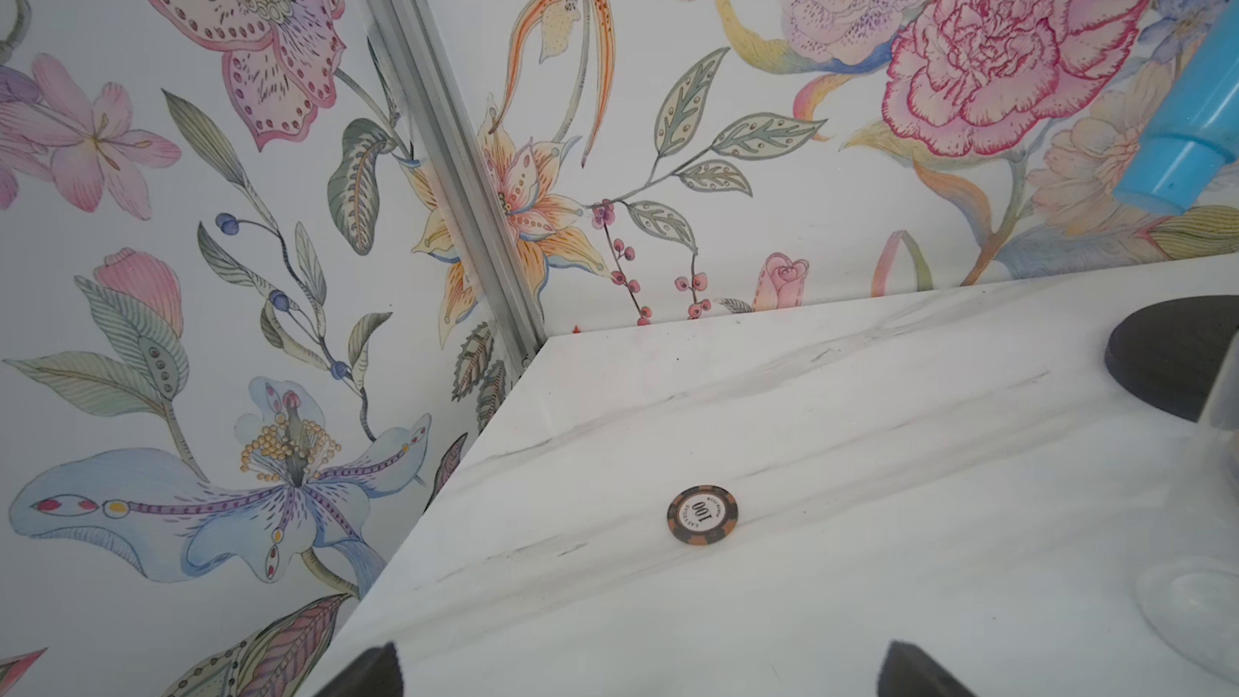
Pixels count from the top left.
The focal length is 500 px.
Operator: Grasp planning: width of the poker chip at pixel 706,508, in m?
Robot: 0.040 m
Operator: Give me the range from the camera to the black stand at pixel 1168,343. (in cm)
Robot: 27.3 cm
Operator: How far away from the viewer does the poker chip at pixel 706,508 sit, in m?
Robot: 0.285 m
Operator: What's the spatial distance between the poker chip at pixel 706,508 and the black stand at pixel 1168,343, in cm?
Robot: 26.6 cm
